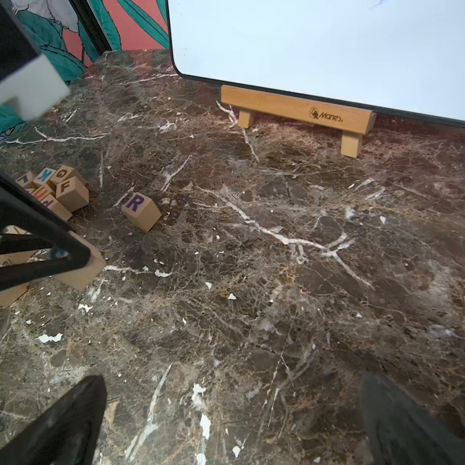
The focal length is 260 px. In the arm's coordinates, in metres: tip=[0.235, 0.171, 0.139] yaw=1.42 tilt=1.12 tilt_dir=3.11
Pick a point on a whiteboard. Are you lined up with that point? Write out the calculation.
Whiteboard: pixel (455, 62)
Spot straight below the gripper: (268, 419)
Error right in the image ≈ 0.186 m
Error up in the image ≈ 0.229 m
Image right, in the arm's axes = (cos(yaw), sin(yaw)) = (cos(1.42), sin(1.42)) = (0.150, 0.989)
Image up, in the arm's axes = (-sin(yaw), cos(yaw)) = (-0.989, 0.150)
Move = error right × image right + error up × image up = 0.186 × (0.150, 0.989) + 0.229 × (-0.989, 0.150) = (-0.199, 0.218) m
Goal = tip + move = (0.235, 0.171) + (-0.199, 0.218) = (0.036, 0.389) m
Distance to move = √((-0.199)² + 0.218²) = 0.295 m
Lined up (within 0.02 m)? 0.295 ≥ 0.02, so no
